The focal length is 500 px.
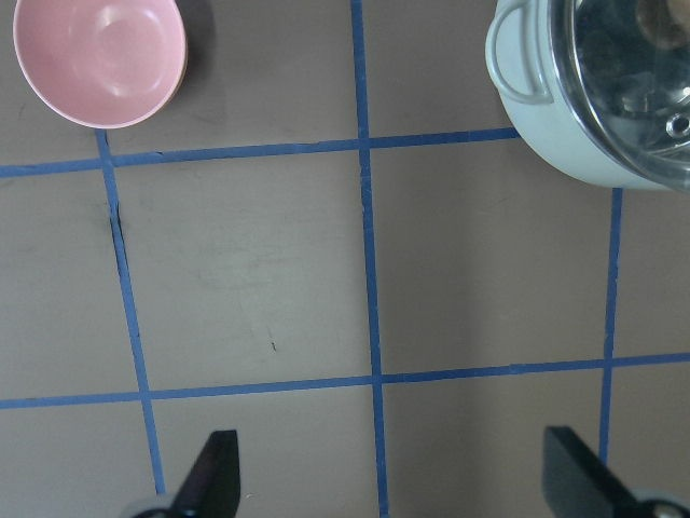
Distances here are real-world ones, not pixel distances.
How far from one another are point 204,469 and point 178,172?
0.388 metres

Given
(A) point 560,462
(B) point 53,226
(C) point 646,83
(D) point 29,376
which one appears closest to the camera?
(A) point 560,462

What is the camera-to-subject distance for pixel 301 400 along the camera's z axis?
1.693 feet

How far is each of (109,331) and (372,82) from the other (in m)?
0.352

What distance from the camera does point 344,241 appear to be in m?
0.481

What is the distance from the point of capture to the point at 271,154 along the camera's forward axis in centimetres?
46.2

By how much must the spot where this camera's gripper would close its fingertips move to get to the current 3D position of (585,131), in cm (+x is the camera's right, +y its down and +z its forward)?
(14.5, -14.3, 17.0)

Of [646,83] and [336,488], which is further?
[336,488]

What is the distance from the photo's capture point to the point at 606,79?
41.2cm

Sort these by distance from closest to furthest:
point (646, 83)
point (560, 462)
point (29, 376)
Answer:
point (560, 462) < point (646, 83) < point (29, 376)

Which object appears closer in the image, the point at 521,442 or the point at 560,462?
the point at 560,462

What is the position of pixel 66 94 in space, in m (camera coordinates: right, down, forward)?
(-0.235, -0.136, 0.412)

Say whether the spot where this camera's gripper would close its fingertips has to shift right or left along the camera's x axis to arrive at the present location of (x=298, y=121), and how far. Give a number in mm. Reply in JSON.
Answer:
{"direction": "left", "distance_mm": 59}

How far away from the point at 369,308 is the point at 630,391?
0.946 ft

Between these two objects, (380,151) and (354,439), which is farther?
(354,439)

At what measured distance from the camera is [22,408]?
515 mm

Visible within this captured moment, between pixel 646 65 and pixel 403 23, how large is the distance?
0.205 metres

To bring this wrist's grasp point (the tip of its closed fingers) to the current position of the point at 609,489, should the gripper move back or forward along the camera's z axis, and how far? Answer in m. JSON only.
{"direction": "back", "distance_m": 0.049}

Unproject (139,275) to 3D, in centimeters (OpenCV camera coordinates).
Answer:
(-20.5, 1.7, 48.6)

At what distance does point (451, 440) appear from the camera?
1.733 feet

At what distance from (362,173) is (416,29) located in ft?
0.439

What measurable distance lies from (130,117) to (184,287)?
16.5cm

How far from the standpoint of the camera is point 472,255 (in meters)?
0.485

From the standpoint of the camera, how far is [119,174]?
18.28 inches

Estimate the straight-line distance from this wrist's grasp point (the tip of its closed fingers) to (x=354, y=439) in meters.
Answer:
0.390

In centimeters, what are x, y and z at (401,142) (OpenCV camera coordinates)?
(4.8, -10.7, 46.2)

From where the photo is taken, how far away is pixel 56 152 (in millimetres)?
459
